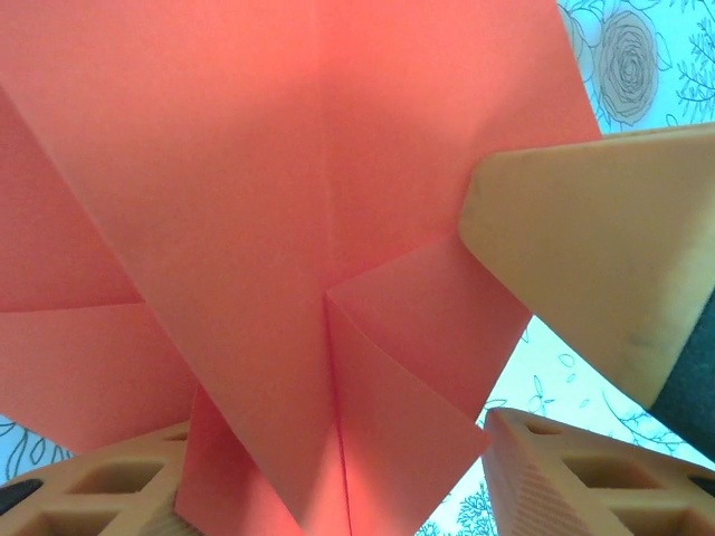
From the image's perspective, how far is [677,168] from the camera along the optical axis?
50 mm

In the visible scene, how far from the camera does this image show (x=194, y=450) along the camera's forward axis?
61mm

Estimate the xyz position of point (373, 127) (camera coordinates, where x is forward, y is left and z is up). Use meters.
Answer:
(0.071, -0.003, 0.023)

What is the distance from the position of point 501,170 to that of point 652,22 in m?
0.147

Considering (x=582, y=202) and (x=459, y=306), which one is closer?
(x=582, y=202)

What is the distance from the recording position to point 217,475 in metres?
0.064

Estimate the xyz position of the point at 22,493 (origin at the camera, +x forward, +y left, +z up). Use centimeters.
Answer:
(6.2, 4.7, -3.2)

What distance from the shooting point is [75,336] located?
7.1cm

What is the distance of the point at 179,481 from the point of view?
0.064m

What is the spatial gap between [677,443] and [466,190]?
0.213 metres

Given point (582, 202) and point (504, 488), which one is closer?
point (582, 202)

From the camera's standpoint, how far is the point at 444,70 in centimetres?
7.0

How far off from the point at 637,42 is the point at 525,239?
142 millimetres

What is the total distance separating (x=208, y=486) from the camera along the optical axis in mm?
63

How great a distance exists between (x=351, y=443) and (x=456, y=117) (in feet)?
0.201

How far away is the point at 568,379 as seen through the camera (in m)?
0.163

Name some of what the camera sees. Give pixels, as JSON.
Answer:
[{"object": "folded paper", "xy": [278, 225]}]
